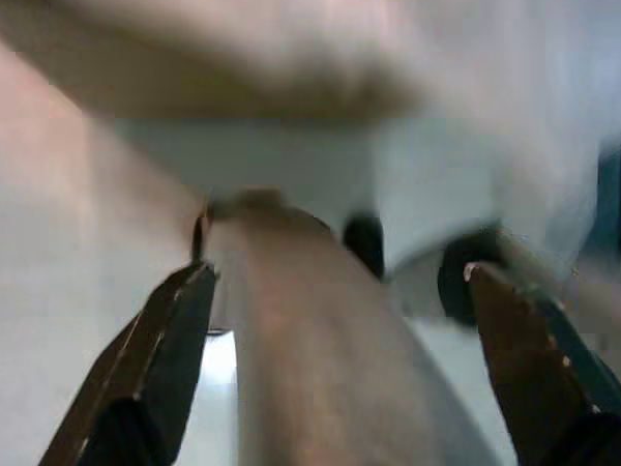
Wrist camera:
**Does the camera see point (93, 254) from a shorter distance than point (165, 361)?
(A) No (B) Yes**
(A) No

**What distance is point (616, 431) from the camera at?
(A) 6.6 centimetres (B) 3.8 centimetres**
(A) 6.6 centimetres

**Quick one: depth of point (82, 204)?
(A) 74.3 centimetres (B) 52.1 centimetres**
(B) 52.1 centimetres

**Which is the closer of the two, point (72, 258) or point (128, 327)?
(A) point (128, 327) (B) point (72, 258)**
(A) point (128, 327)

